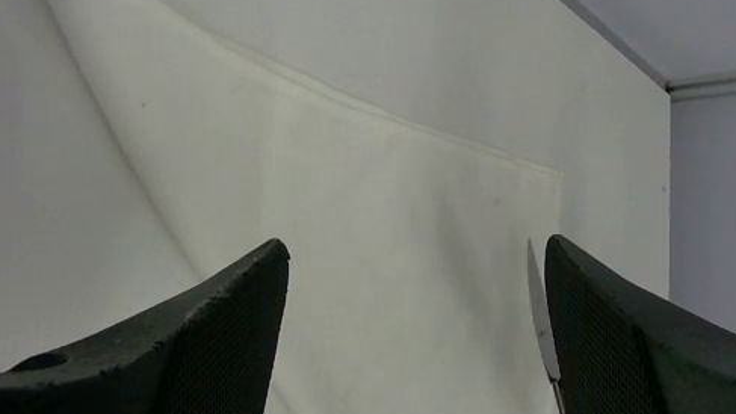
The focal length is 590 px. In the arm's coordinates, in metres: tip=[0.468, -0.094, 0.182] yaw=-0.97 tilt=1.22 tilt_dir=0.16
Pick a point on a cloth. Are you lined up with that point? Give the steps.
Cloth: pixel (410, 378)
Going straight down, the gripper lands at: (120, 254)
Gap right in the image ≈ 0.199 m
Gap up in the image ≈ -0.083 m
Image right, in the arm's axes = (cos(yaw), sin(yaw)) = (cos(-0.97), sin(-0.97)) = (0.565, -0.825)
Image up, in the arm's axes = (-sin(yaw), cos(yaw)) = (0.825, 0.565)
Move = gap right · image right + gap up · image up = 0.199 · (0.565, -0.825) + (-0.083) · (0.825, 0.565) = (0.044, -0.211) m
New position = tip + move = (0.468, -0.094) + (0.044, -0.211) = (0.512, -0.305) m
Length of the move = √(0.044² + (-0.211)²) = 0.216 m
Lined up (within 0.02 m)? 0.216 ≥ 0.02, so no
